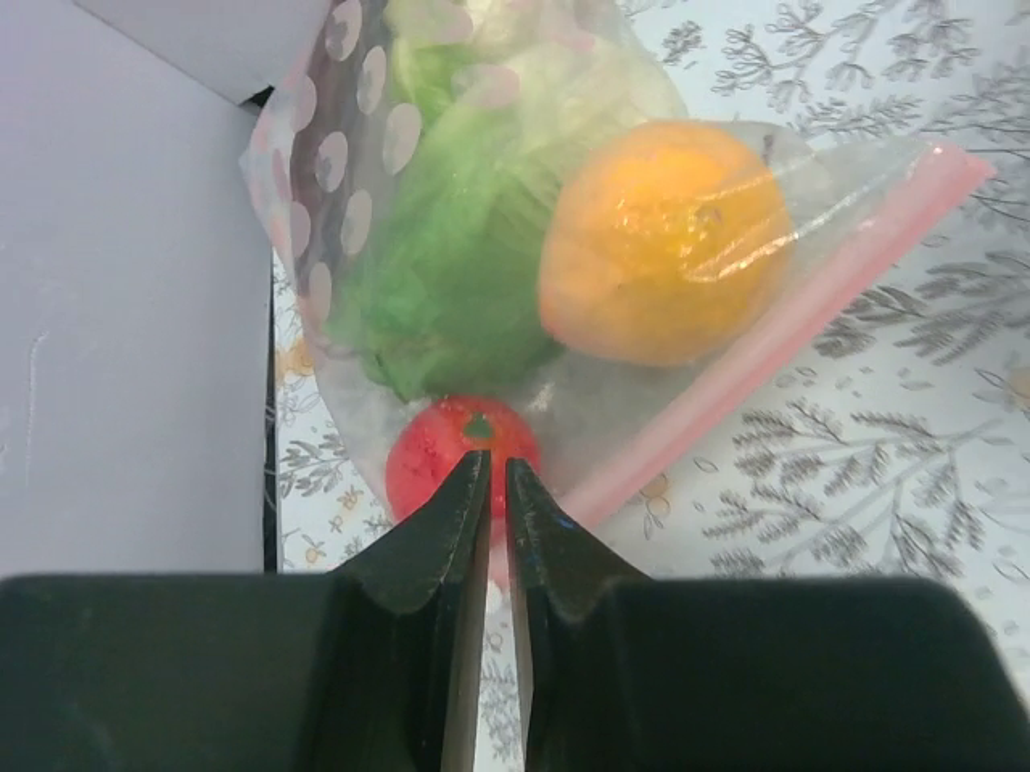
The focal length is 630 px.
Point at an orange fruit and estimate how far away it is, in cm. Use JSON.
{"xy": [670, 242], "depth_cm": 17.0}
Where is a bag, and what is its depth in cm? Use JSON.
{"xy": [499, 209], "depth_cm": 21.9}
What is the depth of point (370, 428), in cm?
35.4
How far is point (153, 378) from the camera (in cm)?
39.4
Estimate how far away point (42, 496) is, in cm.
32.7
